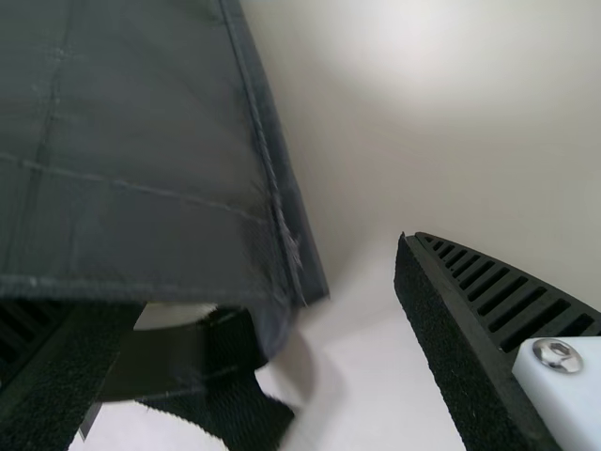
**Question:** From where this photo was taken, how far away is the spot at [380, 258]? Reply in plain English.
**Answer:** The estimated depth of the spot at [380, 258] from the camera is 131 millimeters.

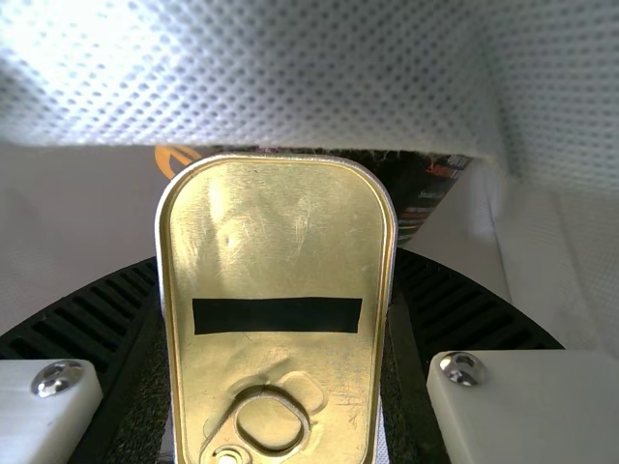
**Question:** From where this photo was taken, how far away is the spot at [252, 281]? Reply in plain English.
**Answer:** The estimated depth of the spot at [252, 281] from the camera is 93 millimeters.

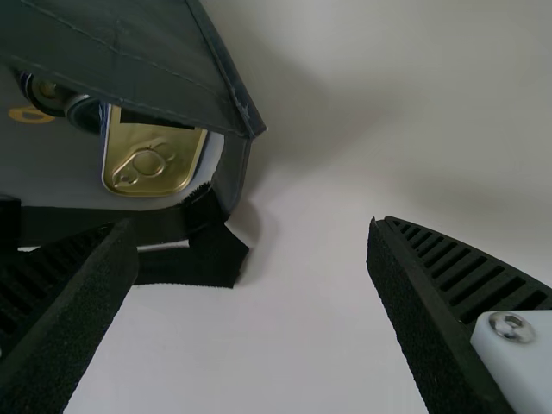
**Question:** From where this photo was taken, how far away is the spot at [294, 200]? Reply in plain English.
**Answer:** The estimated depth of the spot at [294, 200] from the camera is 202 millimeters.

